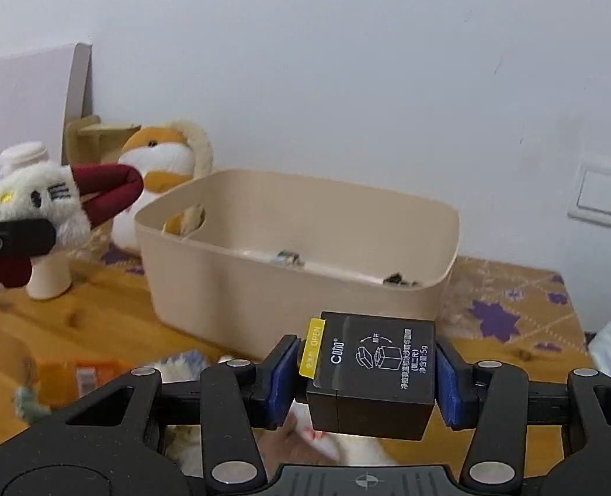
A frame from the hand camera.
(1) Farther one, point x=260, y=238 or point x=63, y=316? Use a full sentence.
Solution: When point x=260, y=238 and point x=63, y=316 are compared by camera distance, the farther is point x=260, y=238.
(2) depth of point x=389, y=255
Use a full sentence.
Solution: Looking through the camera, point x=389, y=255 is about 0.505 metres away.
(3) Please report the distance between the lens and point x=407, y=369. Use a full sentence.
Solution: In this image, the depth of point x=407, y=369 is roughly 0.117 metres.
(4) depth of point x=158, y=310
Use a full sentence.
Solution: The depth of point x=158, y=310 is 0.431 metres.
(5) How far does point x=199, y=272 lie from the point of view of this shot? Use a full sentence.
Solution: By my estimate, point x=199, y=272 is 0.362 metres from the camera.
(6) distance camera point x=553, y=191
Use a full sentence.
Solution: The depth of point x=553, y=191 is 0.524 metres.
